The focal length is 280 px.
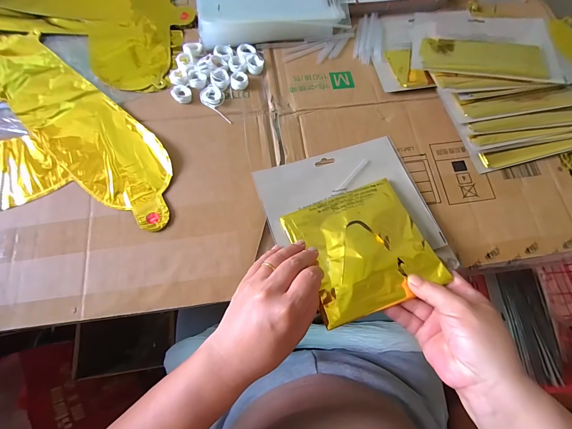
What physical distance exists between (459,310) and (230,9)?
1.645 ft

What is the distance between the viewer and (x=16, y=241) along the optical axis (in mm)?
339

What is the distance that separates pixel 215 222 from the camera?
34.7 centimetres

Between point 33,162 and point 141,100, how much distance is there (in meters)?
0.161

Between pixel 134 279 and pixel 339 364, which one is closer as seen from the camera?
pixel 134 279

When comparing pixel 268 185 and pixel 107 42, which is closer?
pixel 268 185

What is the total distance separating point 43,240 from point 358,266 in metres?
0.373

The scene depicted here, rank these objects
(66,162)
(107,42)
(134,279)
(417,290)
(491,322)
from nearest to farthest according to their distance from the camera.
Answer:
(491,322) < (417,290) < (134,279) < (66,162) < (107,42)

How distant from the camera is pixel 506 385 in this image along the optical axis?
0.699 feet

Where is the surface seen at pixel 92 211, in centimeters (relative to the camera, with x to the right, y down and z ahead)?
(-24.0, -0.3, 34.8)

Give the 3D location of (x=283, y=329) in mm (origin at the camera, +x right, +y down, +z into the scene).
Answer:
(-2, 93, 226)

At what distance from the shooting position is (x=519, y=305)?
1.781ft

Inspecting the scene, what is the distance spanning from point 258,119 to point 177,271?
0.754 feet

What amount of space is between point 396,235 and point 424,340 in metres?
0.110

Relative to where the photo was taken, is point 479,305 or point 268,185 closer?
point 479,305

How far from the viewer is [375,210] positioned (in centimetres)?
33.4

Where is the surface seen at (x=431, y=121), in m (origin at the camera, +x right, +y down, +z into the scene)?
(0.209, -0.133, 0.401)

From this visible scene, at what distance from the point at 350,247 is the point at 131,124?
0.331m

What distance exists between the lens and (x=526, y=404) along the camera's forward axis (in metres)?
0.208

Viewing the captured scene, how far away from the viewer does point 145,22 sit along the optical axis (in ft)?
1.515

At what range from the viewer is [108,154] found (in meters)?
0.373

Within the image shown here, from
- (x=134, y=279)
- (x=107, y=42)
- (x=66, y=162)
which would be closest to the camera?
(x=134, y=279)

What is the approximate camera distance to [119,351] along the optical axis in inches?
30.06
